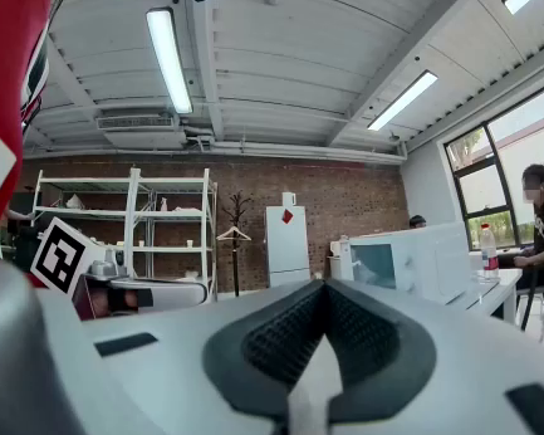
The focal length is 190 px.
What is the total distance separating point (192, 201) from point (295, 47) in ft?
8.039

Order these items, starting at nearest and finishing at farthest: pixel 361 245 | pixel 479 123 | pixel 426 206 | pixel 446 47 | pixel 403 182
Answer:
pixel 361 245 → pixel 446 47 → pixel 479 123 → pixel 426 206 → pixel 403 182

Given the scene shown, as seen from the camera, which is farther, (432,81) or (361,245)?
(432,81)

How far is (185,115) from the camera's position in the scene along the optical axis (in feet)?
8.320

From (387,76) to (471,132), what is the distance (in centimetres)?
216.3

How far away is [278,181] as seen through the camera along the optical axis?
3.113 m

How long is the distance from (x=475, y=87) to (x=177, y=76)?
3.692 m

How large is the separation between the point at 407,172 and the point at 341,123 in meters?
1.962

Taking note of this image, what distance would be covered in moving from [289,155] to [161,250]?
2251 millimetres

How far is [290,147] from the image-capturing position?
9.103ft

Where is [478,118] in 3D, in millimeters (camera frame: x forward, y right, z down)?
(1530, 3069, -1452)

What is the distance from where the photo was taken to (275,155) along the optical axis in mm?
2970

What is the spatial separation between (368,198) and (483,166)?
212.4cm

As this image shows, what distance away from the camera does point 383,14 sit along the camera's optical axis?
0.865 meters

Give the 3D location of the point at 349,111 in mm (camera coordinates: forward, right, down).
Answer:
(2225, 1035, -1490)

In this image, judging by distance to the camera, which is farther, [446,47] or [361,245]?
[446,47]

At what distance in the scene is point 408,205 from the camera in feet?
10.630

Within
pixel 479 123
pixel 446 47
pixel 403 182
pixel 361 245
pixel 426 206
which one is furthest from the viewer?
pixel 403 182

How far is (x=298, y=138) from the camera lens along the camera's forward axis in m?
3.164

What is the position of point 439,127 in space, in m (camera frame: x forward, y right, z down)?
(2.184, 2.812, -1.513)

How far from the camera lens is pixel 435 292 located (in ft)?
1.250

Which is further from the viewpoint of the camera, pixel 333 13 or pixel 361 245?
pixel 333 13

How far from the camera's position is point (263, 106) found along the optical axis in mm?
2286
